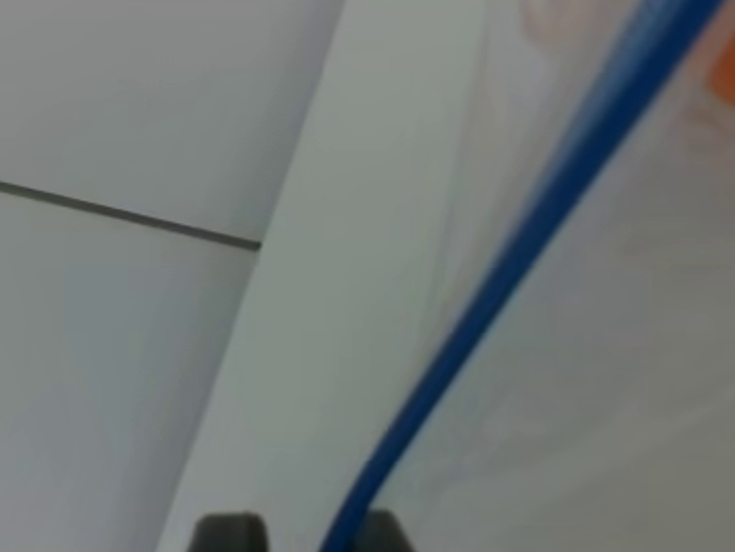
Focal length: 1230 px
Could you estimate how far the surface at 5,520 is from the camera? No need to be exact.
39 centimetres.
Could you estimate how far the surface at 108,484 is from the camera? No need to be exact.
39 centimetres.
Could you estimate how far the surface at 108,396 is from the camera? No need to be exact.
39 centimetres.
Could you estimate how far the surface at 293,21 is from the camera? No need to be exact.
39 centimetres.
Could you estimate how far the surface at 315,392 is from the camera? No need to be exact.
34 centimetres.
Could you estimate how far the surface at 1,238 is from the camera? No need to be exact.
39 centimetres.
